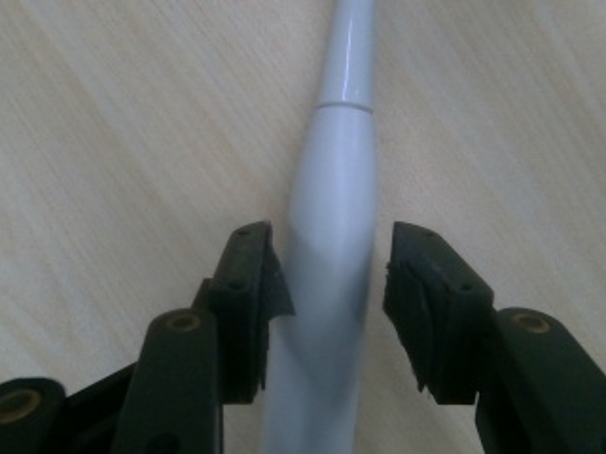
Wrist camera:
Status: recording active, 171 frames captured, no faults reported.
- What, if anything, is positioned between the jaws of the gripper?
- A smooth, white, tapered object
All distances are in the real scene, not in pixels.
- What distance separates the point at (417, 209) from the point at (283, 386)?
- That's roughly 0.071 m.
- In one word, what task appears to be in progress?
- Grasping
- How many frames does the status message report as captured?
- 171 frames
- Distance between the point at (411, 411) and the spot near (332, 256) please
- About 0.075 m, straight-line.
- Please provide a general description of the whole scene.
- Two dark gripper jaws extend into the view from the lower edge, on either side of a smooth, white, elongated object. The object narrows towards the top of the image and has a thin seam around it. It lies on a pale surface with a wood-grain pattern.
